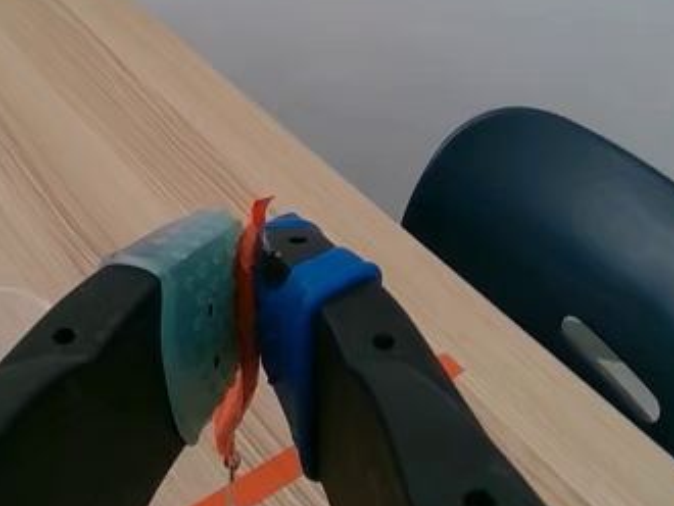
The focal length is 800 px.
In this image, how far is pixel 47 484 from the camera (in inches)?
3.07

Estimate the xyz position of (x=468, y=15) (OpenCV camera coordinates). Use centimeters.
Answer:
(18.3, -33.2, 110.8)

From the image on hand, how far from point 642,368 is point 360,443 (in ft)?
1.868

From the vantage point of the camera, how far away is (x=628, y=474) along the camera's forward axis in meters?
0.511

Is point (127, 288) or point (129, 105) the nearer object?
point (127, 288)

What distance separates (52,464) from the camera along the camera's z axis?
0.079 metres

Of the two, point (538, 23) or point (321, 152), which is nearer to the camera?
point (538, 23)

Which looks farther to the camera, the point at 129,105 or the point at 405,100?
the point at 405,100

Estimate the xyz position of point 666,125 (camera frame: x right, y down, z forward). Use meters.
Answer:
(0.473, -0.183, 1.145)

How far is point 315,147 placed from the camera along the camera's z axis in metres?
1.313

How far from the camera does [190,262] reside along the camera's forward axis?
0.109 meters

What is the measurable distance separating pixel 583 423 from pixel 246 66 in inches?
34.10

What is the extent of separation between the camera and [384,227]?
663 mm

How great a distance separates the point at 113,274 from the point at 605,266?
569mm

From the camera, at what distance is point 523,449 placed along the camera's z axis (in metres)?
0.516

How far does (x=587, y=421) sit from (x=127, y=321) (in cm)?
49.4

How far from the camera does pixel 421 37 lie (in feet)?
3.756

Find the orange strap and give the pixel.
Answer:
(250, 335)
